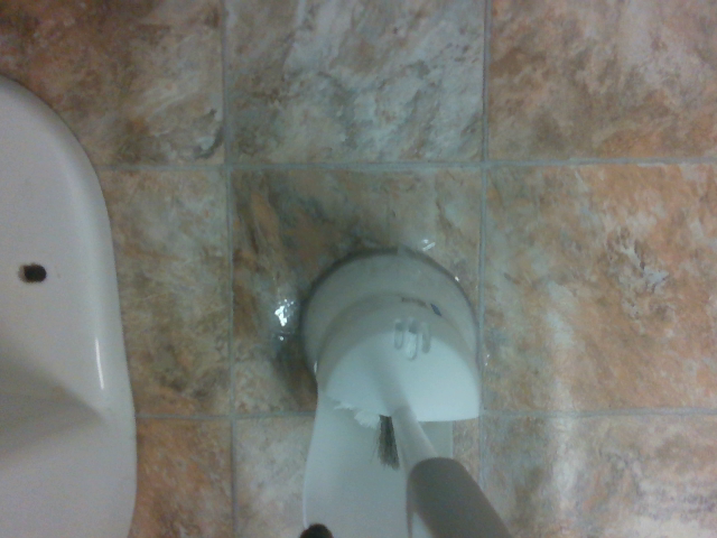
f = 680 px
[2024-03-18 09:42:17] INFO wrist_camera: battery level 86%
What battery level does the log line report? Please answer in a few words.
86%
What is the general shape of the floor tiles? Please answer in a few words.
Square or nearly square
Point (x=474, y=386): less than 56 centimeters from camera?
yes
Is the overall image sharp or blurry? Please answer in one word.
Blurry
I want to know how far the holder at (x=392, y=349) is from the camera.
Measured from the camera, the holder at (x=392, y=349) is 36.0 centimeters away.
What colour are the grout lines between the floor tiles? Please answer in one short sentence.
The grout lines are grey.
